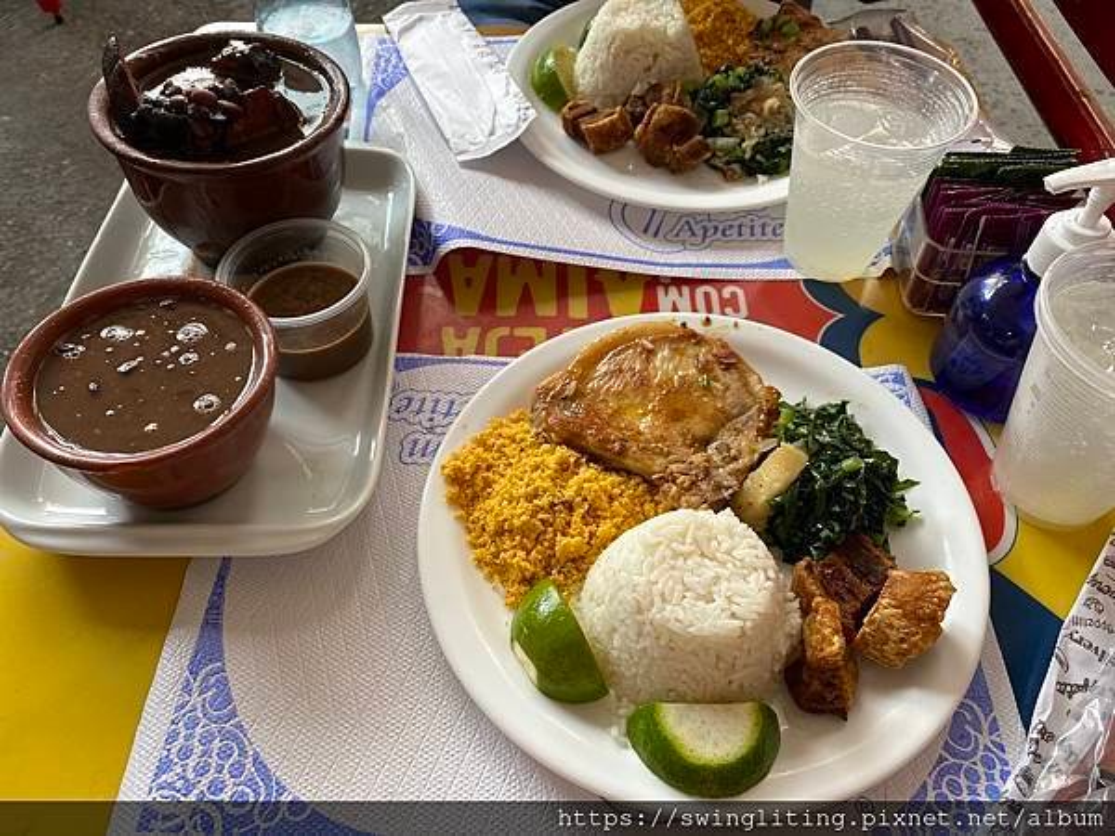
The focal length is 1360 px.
Q1. I need the width of the white ceramic plate seen at (803, 738). Measure in cm. Tell me briefly.
A1. 24.9 cm

Q2. how wide would u say the brown clay bowl seen at (231, 184) is
Measure in cm. Tell me briefly.
A2. 12.6 cm, roughly.

Q3. Identify the one closer to the camera: the glass of lemonade seen at (865, 147) or the white ceramic plate seen at (803, 738). Tell me briefly.
A3. Looks like the white ceramic plate.

Q4. The glass of lemonade seen at (865, 147) — how wide is it in reality, in cm? Answer in a sentence.
A4. It's about 7.8 cm across.

Q5. At what distance from the camera does the brown clay bowl seen at (231, 184) appear, in cm? Answer in a sentence.
A5. It's about 68.9 cm away.

Q6. how long is the glass of lemonade seen at (865, 147) actually, not in the image
Measure in cm. Answer in a sentence.
A6. I'd put the glass of lemonade seen at (865, 147) at 13.3 cm.

